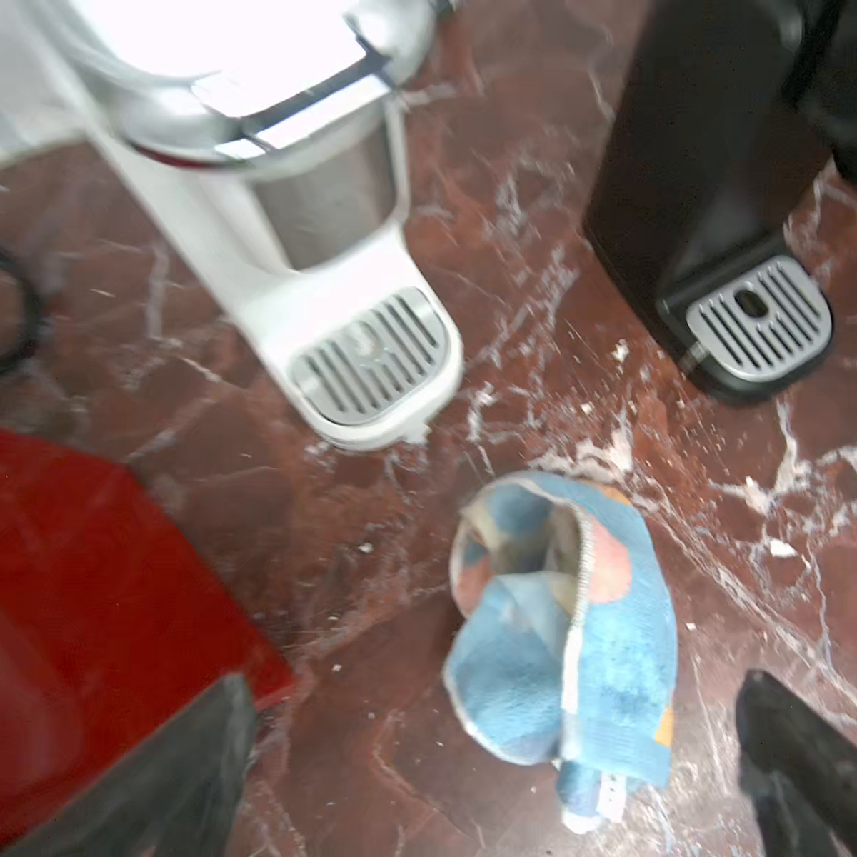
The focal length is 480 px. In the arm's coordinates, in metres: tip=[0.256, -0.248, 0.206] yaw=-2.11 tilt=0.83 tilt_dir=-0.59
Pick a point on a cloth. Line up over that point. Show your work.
Cloth: at (584, 614)
Going straight down, the gripper lands at: (478, 651)
Offset right in the image ≈ 0.043 m
Offset up in the image ≈ 0.015 m
Image right, in the arm's axes = (cos(yaw), sin(yaw)) = (cos(-2.11), sin(-2.11)) = (-0.513, -0.858)
Image up, in the arm's axes = (-sin(yaw), cos(yaw)) = (0.858, -0.513)
Move = offset right * image right + offset up * image up = 0.043 * (-0.513, -0.858) + 0.015 * (0.858, -0.513) = (-0.009, -0.045) m
Goal = tip + move = (0.256, -0.248) + (-0.009, -0.045) = (0.247, -0.293) m
Distance to move = sqrt((-0.009)^2 + (-0.045)^2) = 0.046 m
Lined up before moving (within 0.02 m)? 0.046 >= 0.02, so no
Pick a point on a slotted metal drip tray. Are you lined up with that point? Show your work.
Slotted metal drip tray: at (375, 361)
Going straight down, the gripper lands at: (478, 651)
Offset right in the image ≈ -0.068 m
Offset up in the image ≈ 0.164 m
Image right, in the arm's axes = (cos(yaw), sin(yaw)) = (cos(-2.11), sin(-2.11)) = (-0.513, -0.858)
Image up, in the arm's axes = (-sin(yaw), cos(yaw)) = (0.858, -0.513)
Move = offset right * image right + offset up * image up = -0.068 * (-0.513, -0.858) + 0.164 * (0.858, -0.513) = (0.176, -0.026) m
Goal = tip + move = (0.256, -0.248) + (0.176, -0.026) = (0.432, -0.274) m
Distance to move = sqrt(0.176^2 + (-0.026)^2) = 0.178 m
Lined up (within 0.02 m)? 0.178 >= 0.02, so no
